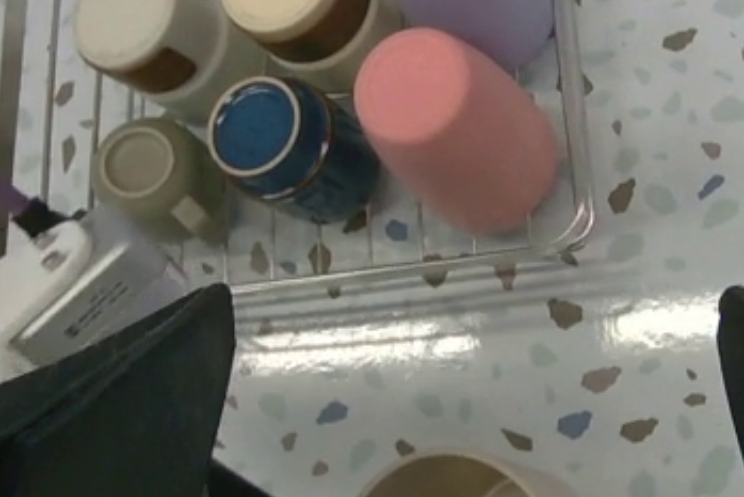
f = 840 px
### is the dark blue-black mug more right than the gripper fingers
No

### sideways move needed to align with the coral-pink cup?
Left by 12 mm

### Forward distance along the gripper's axis, fingertips to the dark blue-black mug?
187 mm

